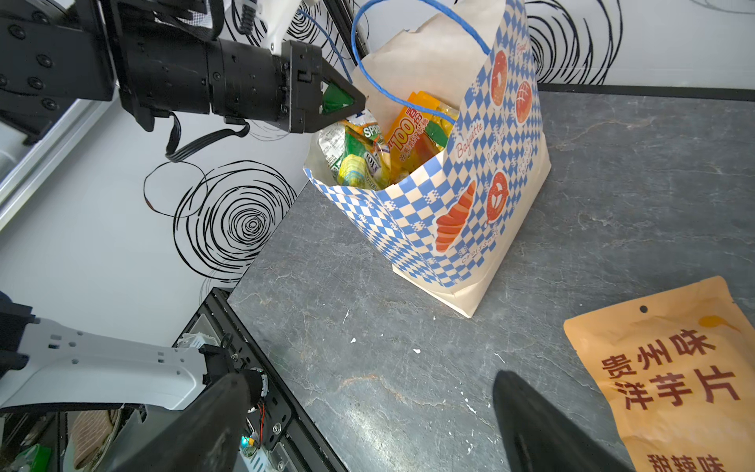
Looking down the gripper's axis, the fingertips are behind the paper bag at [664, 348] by 12 centimeters.
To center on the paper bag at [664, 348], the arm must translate right.
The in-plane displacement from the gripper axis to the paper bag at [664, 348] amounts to 30 centimeters to the right and 13 centimeters down.
